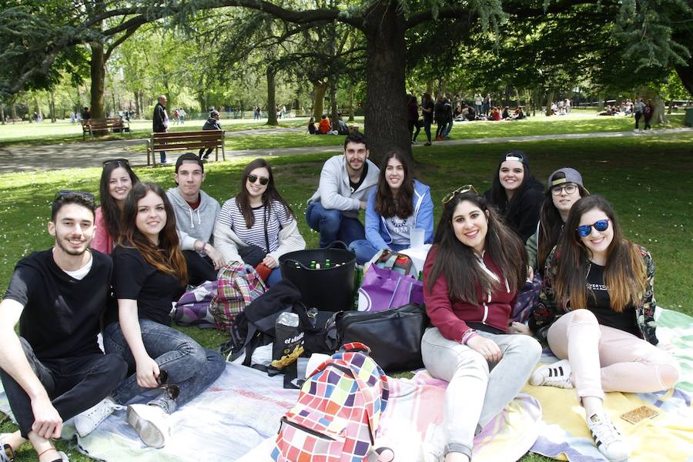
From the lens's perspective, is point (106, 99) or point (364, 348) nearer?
point (364, 348)

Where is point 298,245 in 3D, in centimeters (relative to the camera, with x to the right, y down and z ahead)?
(-44, 13, 500)

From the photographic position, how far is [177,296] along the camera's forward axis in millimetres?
4605

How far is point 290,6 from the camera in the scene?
1202cm

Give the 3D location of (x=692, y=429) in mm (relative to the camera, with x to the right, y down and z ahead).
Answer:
(1894, 1085, 3020)

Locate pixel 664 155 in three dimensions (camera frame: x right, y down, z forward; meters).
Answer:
(8.46, -1.99, 14.66)

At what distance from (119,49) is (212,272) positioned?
29.2 metres

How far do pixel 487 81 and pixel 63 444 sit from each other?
43.7 ft

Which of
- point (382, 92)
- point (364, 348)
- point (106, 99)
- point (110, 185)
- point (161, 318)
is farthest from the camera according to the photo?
point (106, 99)

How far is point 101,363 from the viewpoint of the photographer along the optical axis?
3.00m

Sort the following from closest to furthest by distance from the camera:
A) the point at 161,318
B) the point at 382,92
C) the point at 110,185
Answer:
the point at 161,318, the point at 110,185, the point at 382,92

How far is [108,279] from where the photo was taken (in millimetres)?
3223

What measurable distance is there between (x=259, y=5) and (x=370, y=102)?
2.74m

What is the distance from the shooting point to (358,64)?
40.3 ft

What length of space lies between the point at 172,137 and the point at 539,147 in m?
10.7

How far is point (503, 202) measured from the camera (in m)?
5.00

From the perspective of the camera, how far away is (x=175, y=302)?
477cm

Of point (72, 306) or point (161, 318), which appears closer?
point (72, 306)

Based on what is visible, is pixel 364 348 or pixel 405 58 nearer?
pixel 364 348

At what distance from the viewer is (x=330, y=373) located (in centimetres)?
263

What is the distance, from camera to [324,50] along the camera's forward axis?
38.2 ft

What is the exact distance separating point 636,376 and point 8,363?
3387 mm

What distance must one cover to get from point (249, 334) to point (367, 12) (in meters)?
7.56
